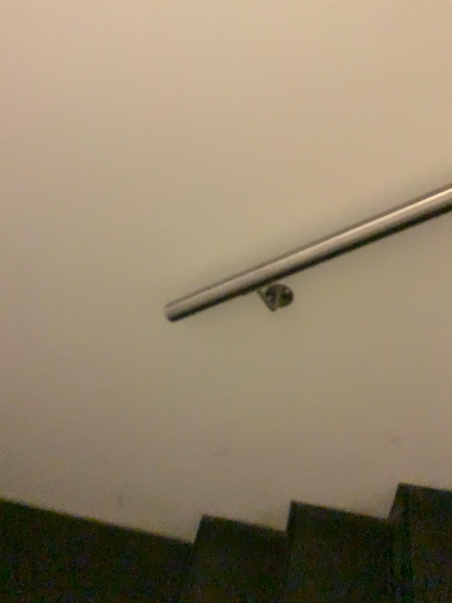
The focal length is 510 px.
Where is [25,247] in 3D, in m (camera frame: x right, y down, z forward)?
(-0.45, -0.11, 1.15)

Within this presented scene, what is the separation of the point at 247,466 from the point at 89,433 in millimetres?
466

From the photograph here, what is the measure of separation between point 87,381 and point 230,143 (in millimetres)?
767

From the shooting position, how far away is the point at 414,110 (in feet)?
2.65

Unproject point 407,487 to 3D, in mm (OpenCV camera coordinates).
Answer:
(470, 496, 1311)

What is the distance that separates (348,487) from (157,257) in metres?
0.82

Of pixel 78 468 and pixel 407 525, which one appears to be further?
pixel 78 468

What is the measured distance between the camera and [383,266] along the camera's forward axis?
3.20 ft

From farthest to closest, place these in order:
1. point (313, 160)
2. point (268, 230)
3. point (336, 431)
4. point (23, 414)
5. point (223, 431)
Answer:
point (23, 414) > point (223, 431) > point (336, 431) > point (268, 230) > point (313, 160)

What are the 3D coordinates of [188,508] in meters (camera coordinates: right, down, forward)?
(-0.12, 0.67, 1.60)

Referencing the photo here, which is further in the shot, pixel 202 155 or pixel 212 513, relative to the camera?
pixel 212 513

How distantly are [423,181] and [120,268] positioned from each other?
25.1 inches

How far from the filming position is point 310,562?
132 centimetres

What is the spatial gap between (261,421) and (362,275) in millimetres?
499

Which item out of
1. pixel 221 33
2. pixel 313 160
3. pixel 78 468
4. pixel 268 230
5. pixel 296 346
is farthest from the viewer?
pixel 78 468

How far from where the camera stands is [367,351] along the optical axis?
43.3 inches

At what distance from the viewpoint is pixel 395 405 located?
46.0 inches

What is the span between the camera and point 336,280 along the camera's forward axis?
3.34 ft

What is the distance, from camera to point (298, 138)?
2.86 feet

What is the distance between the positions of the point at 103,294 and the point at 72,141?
353 millimetres

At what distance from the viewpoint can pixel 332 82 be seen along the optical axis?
2.65 ft

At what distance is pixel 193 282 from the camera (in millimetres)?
1100

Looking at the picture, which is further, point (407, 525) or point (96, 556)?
point (96, 556)
